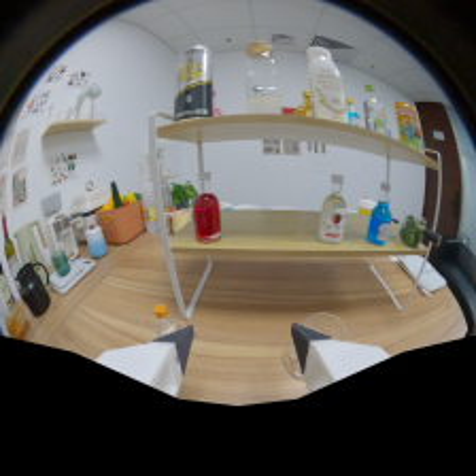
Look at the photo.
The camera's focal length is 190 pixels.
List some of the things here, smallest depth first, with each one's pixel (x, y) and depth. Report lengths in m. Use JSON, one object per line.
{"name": "blue liquid bottle", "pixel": [379, 224], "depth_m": 0.223}
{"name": "clear glass liquor bottle", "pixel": [334, 207], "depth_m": 0.225}
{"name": "bottle with orange cap", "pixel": [168, 324], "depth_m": 0.226}
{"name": "clear wine glass", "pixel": [326, 324], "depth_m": 0.233}
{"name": "red liquid bottle", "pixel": [207, 209], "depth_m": 0.248}
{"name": "two-tier wooden shelf rack", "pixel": [243, 232], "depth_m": 0.300}
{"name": "orange storage basket", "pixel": [124, 224], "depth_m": 0.620}
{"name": "white plastic bottle", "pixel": [151, 224], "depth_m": 0.731}

